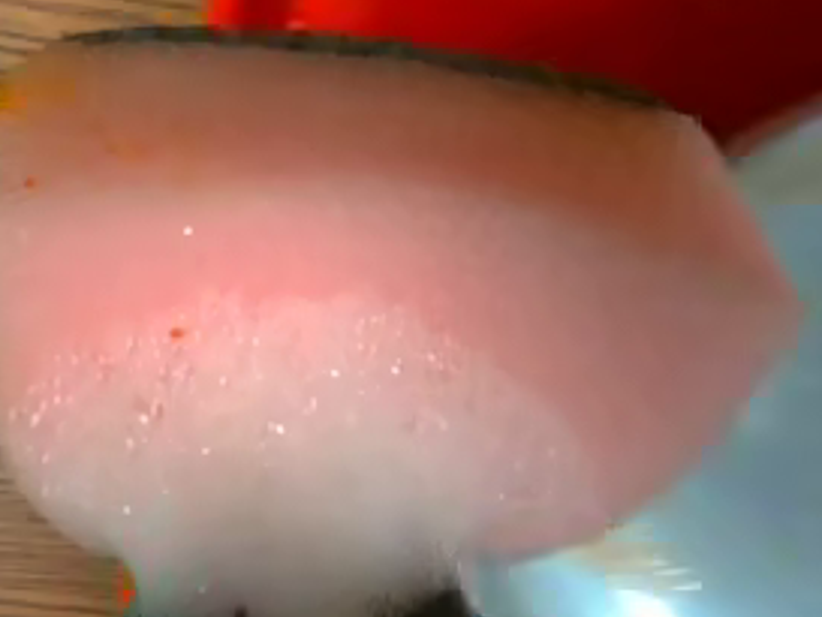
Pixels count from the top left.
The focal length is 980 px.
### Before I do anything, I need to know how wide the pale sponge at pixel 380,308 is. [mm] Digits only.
42

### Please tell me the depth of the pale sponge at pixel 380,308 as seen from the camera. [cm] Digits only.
6.9

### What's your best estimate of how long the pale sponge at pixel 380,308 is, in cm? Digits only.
6.2

